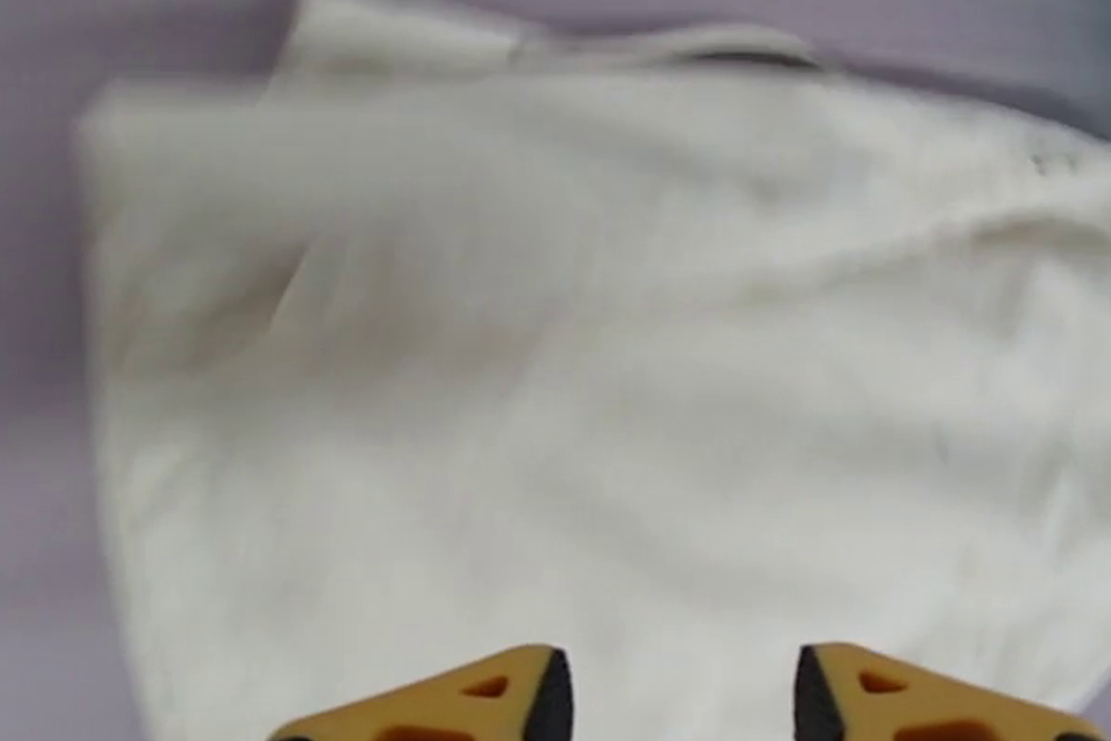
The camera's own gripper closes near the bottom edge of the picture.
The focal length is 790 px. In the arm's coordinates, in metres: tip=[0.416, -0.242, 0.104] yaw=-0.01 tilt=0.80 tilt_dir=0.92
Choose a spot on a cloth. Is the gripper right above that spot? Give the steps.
Cloth: pixel (633, 373)
Spot straight below the gripper: (451, 568)
Gap right in the image ≈ 0.048 m
Gap up in the image ≈ 0.047 m
Image right, in the arm's axes = (cos(yaw), sin(yaw)) = (cos(-0.01), sin(-0.01)) = (1.000, -0.010)
Image up, in the arm's axes = (-sin(yaw), cos(yaw)) = (0.010, 1.000)
Move = gap right × image right + gap up × image up = 0.048 × (1.000, -0.010) + 0.047 × (0.010, 1.000) = (0.048, 0.047) m
New position = tip + move = (0.416, -0.242) + (0.048, 0.047) = (0.464, -0.195) m
Distance to move = √(0.048² + 0.047²) = 0.067 m
Lined up (within 0.02 m)? 0.067 ≥ 0.02, so no
